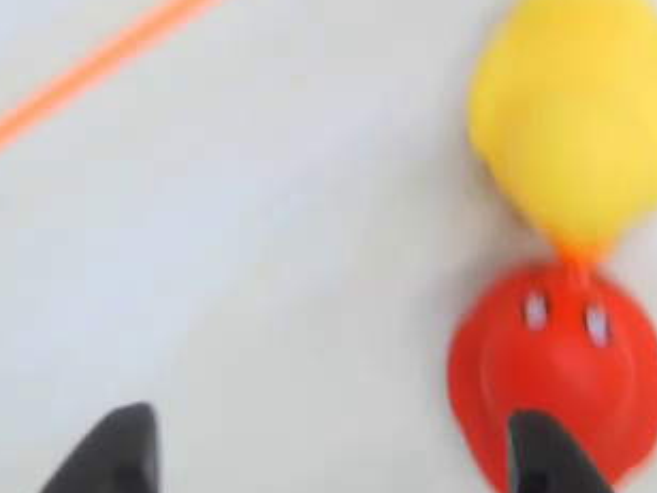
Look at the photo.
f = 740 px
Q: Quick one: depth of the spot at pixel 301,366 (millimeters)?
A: 174 millimetres
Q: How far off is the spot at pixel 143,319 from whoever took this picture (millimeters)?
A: 177 millimetres
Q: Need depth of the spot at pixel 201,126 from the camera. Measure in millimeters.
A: 164 millimetres
